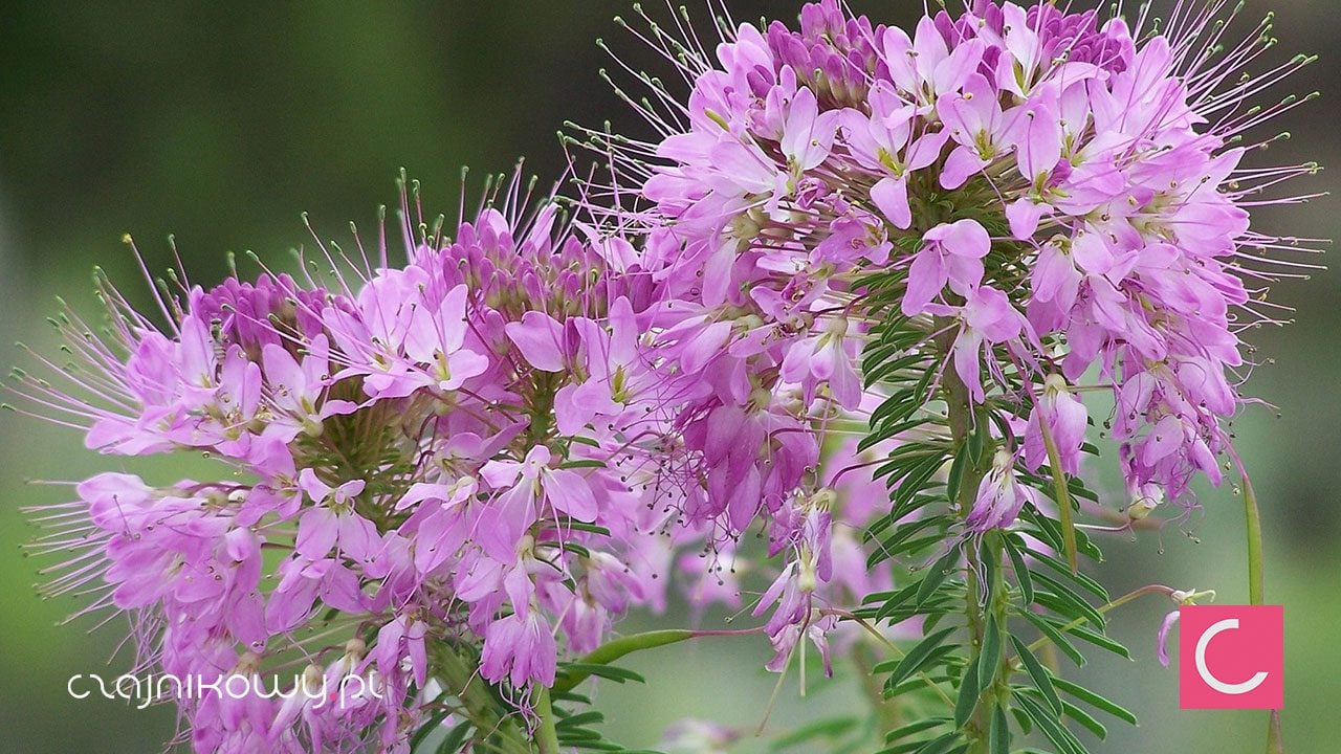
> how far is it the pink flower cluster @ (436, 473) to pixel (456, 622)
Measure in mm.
21 millimeters
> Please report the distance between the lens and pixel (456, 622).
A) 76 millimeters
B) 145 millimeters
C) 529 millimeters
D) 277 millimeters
D)
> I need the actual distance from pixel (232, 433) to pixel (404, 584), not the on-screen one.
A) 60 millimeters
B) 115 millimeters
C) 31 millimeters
C)
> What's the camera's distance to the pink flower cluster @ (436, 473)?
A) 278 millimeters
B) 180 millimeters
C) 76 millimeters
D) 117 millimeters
A)
